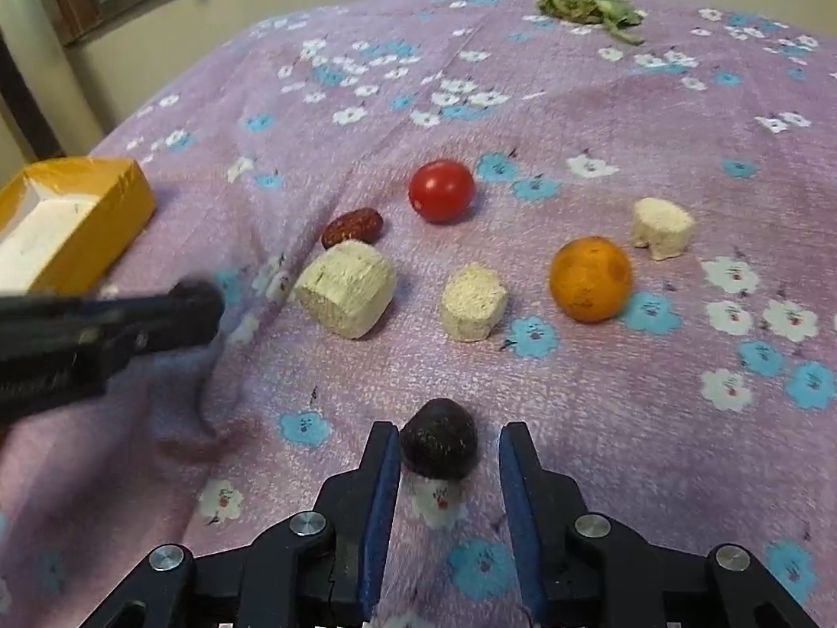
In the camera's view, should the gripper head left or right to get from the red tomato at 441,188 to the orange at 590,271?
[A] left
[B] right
[B]
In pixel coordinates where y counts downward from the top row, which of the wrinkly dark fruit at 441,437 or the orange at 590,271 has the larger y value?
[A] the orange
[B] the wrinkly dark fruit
[B]
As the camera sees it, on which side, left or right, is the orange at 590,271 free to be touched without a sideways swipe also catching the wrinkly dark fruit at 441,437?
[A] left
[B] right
[B]
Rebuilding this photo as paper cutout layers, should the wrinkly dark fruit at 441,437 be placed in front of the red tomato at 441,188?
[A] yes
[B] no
[A]
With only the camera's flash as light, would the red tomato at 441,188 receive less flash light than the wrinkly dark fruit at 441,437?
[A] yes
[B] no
[A]
